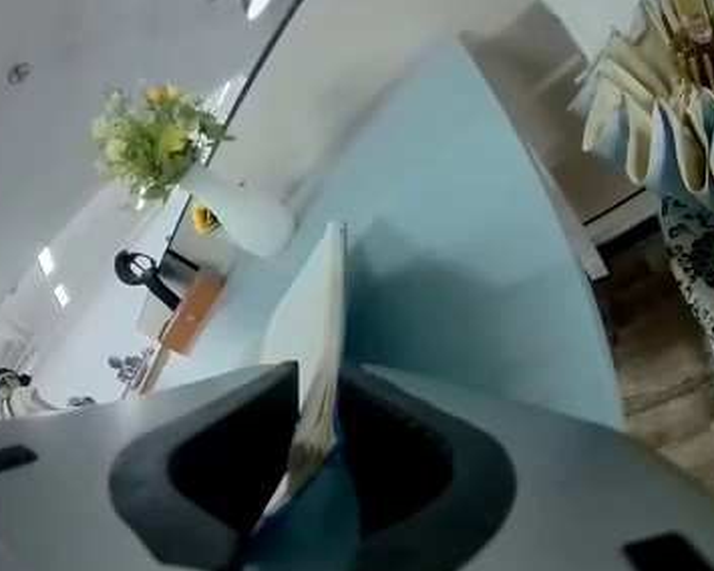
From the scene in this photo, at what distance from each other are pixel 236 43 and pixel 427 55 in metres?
4.740

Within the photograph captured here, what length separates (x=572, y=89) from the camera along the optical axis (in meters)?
0.456

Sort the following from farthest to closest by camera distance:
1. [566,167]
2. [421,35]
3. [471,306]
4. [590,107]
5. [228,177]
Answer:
[228,177] > [566,167] > [421,35] > [590,107] > [471,306]

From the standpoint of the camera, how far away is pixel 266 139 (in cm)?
65.8

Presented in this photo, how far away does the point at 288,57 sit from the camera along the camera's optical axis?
1.594 ft

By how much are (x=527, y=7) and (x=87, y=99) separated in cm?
367.9

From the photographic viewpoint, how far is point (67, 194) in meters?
1.959

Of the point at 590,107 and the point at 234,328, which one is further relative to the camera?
the point at 234,328

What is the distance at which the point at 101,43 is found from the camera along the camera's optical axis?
1.906 m

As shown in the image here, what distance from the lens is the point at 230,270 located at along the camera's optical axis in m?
0.864

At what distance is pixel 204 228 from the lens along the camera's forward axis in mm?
624

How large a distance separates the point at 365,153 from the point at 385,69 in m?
0.241

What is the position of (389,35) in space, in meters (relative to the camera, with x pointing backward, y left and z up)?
(-0.432, -0.072, 0.447)

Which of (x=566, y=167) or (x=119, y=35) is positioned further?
(x=119, y=35)

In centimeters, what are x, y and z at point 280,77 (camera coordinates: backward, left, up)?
(-52.3, 15.6, 43.4)

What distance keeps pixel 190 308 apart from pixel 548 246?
0.854m

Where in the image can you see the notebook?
[326,294]

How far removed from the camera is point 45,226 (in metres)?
1.815
